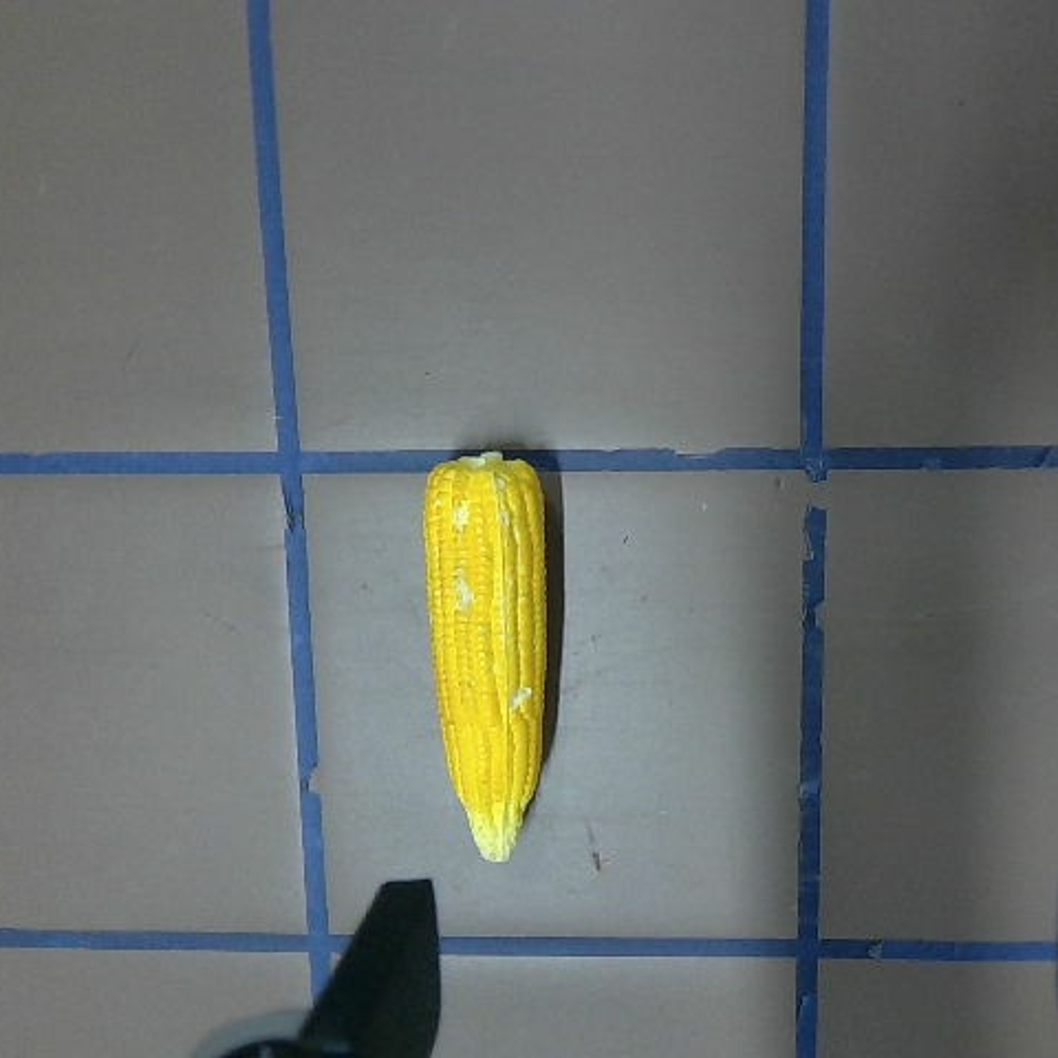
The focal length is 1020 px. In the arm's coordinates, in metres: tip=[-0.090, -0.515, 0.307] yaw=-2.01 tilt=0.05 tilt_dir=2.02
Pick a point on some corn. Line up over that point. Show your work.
Corn: pixel (490, 649)
Going straight down, the gripper lands at: (711, 557)
Error right in the image ≈ -0.094 m
Error up in the image ≈ -0.032 m
Image right, in the arm's axes = (cos(yaw), sin(yaw)) = (cos(-2.01), sin(-2.01)) = (-0.425, -0.905)
Image up, in the arm's axes = (-sin(yaw), cos(yaw)) = (0.905, -0.425)
Move = error right × image right + error up × image up = -0.094 × (-0.425, -0.905) + (-0.032) × (0.905, -0.425) = (0.011, 0.099) m
Goal = tip + move = (-0.090, -0.515) + (0.011, 0.099) = (-0.079, -0.416) m
Distance to move = √(0.011² + 0.099²) = 0.100 m
Already lined up (within 0.02 m)? 0.100 ≥ 0.02, so no
